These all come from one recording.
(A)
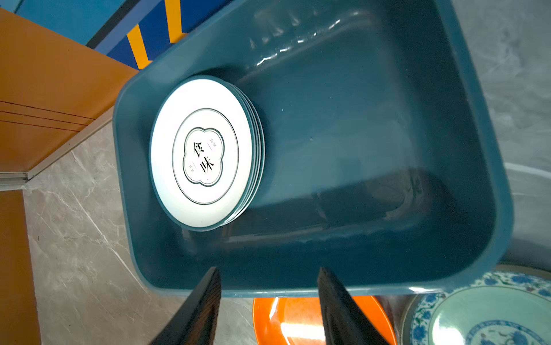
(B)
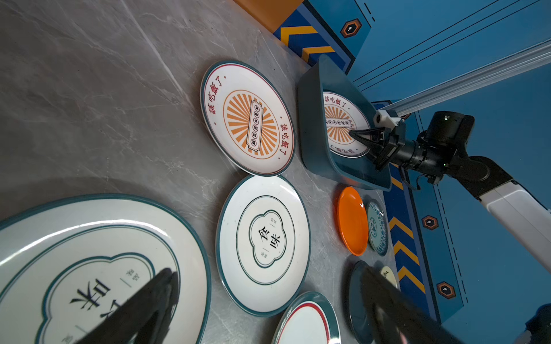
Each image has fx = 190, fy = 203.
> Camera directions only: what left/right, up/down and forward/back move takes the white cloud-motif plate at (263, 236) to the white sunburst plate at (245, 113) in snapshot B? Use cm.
left: 2.8 centimetres, up: 17.3 centimetres, forward: 2.4 centimetres
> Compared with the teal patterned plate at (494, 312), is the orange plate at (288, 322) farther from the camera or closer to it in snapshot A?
farther
